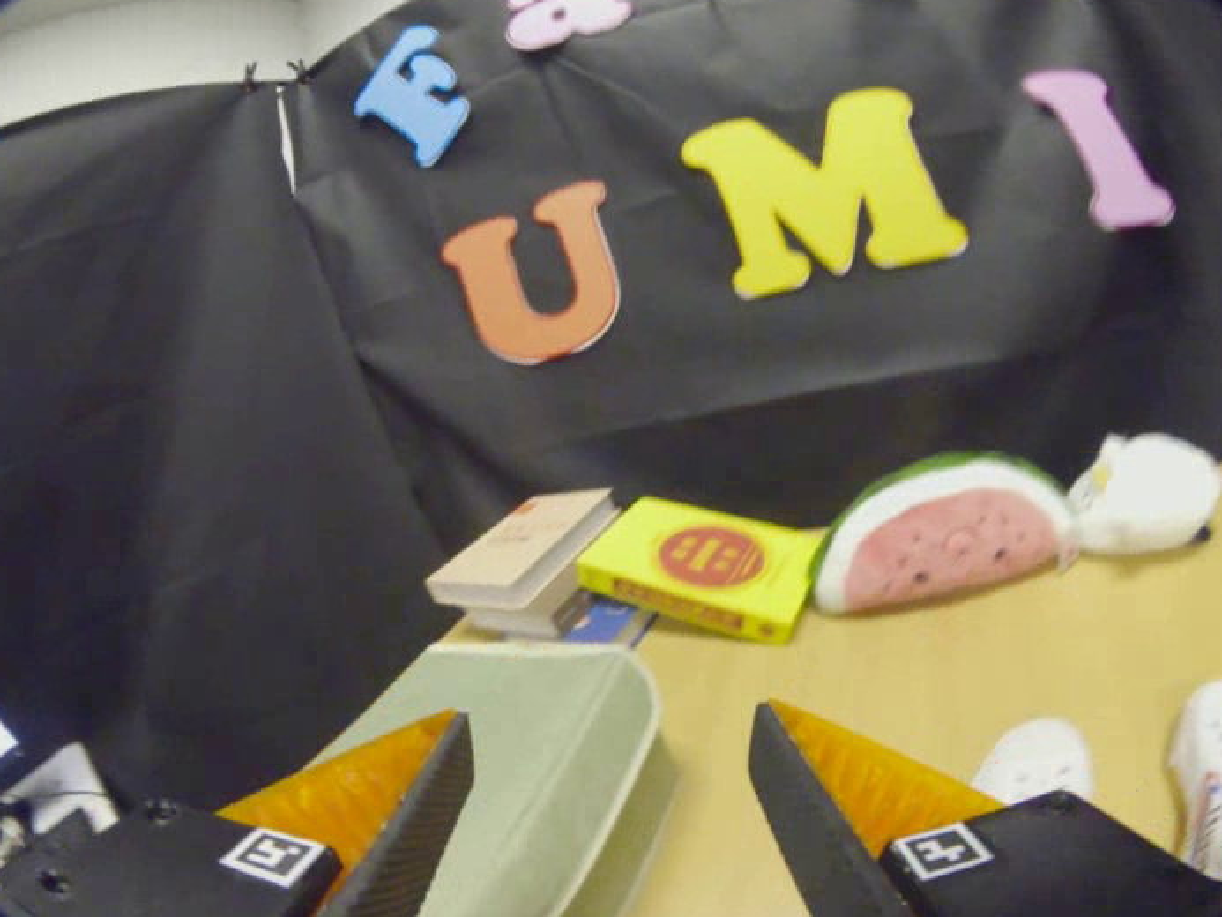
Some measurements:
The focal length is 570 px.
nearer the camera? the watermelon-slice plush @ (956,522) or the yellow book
the watermelon-slice plush

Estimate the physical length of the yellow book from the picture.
approximately 24.1cm

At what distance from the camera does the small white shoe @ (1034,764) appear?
approximately 25.8cm

